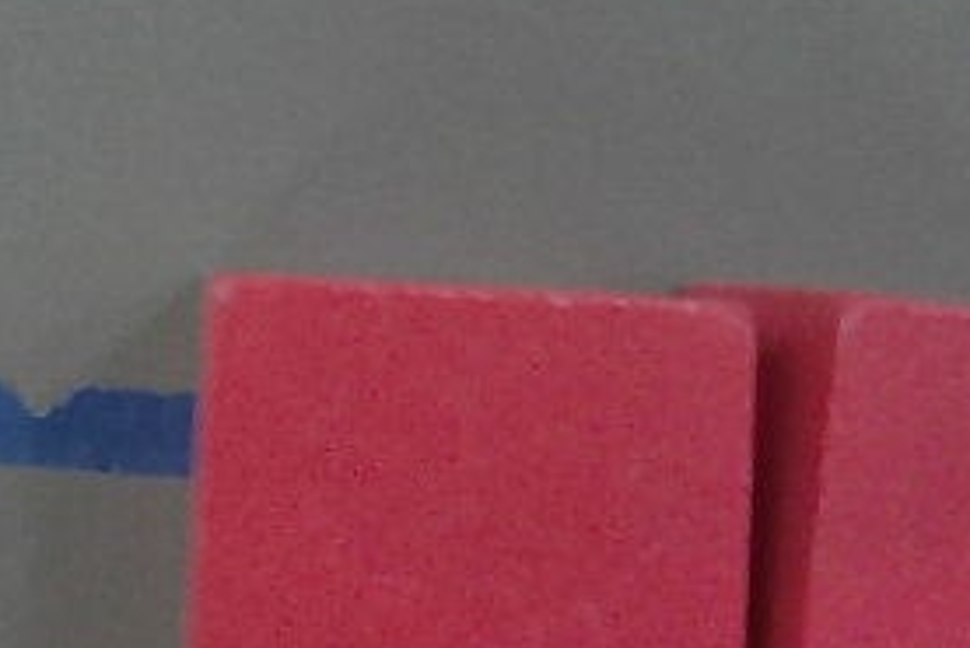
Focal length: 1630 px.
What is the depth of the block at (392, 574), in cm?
14.8
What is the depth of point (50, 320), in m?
0.193
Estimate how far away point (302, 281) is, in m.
0.148
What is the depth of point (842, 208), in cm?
20.1
